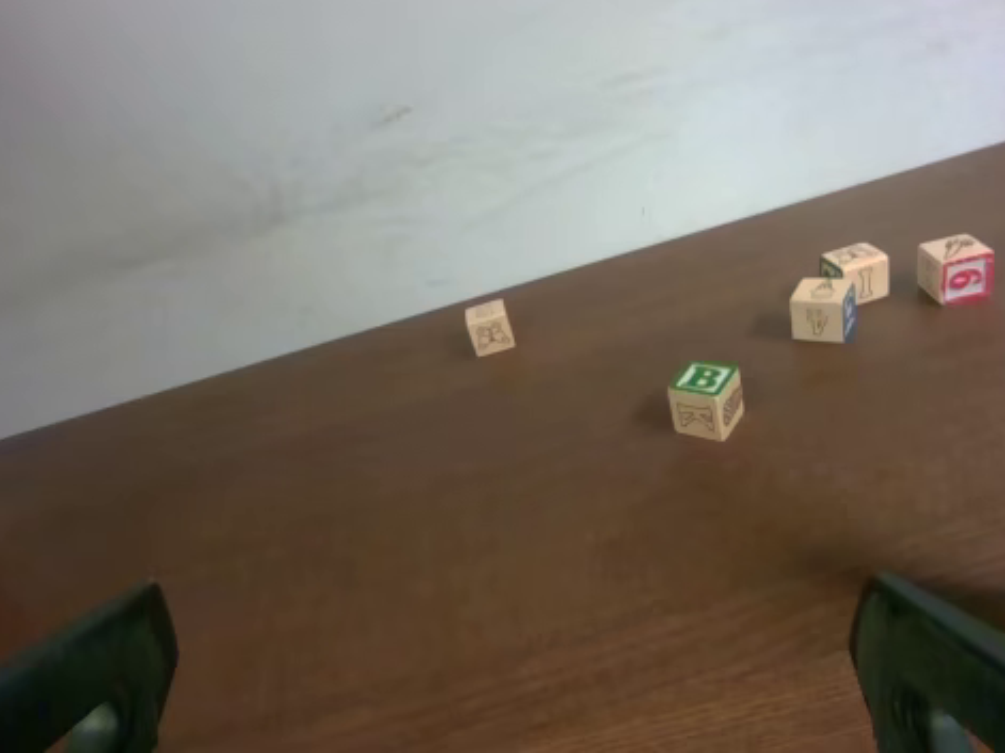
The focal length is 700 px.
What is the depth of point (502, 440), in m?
0.435
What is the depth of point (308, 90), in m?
0.536
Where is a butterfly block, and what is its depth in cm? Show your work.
Position in the image: (703, 391)
Edge pixels: (668, 402), (743, 402)
Apparent size = 743 − 668 = 75 px
True size ≈ 4.1 cm
Distance from the camera = focal length × true size ÷ apparent size = 700 × 4.1 ÷ 75 = 38.3 cm
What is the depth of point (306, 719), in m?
0.298
